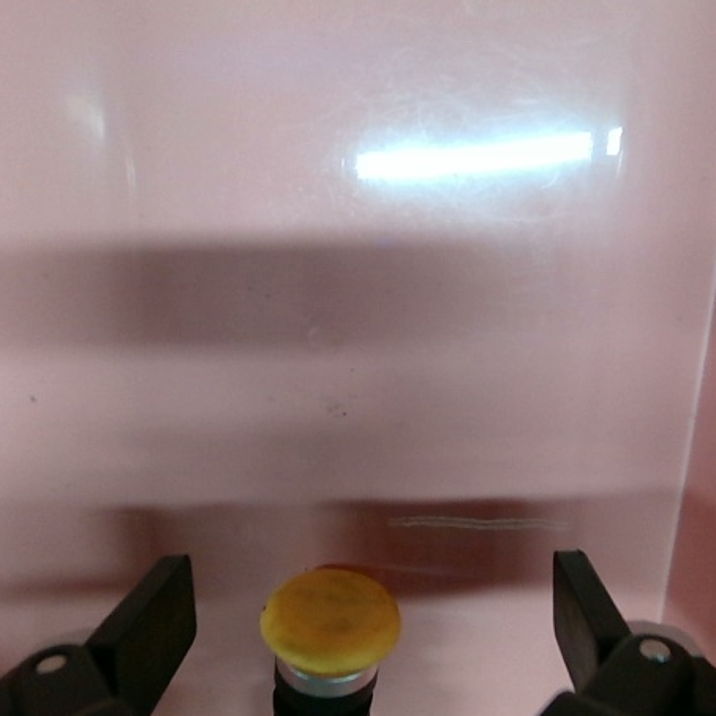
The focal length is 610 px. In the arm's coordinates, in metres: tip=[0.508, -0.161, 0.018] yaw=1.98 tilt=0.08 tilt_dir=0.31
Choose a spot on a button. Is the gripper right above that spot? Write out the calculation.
Button: pixel (329, 628)
Where the gripper would land: (379, 522)
Offset right in the image ~ -0.012 m
Offset up in the image ~ -0.017 m
Image right, in the arm's axes = (cos(yaw), sin(yaw)) = (cos(1.98), sin(1.98)) = (-0.398, 0.917)
Image up, in the arm's axes = (-sin(yaw), cos(yaw)) = (-0.917, -0.398)
Move = offset right * image right + offset up * image up = -0.012 * (-0.398, 0.917) + (-0.017) * (-0.917, -0.398) = (0.020, -0.004) m
Goal = tip + move = (0.508, -0.161) + (0.020, -0.004) = (0.528, -0.165) m
Length of the move = sqrt(0.020**2 + (-0.004)**2) = 0.02040 m
Lined up (within 0.02 m)? 0.02040 >= 0.02, so no
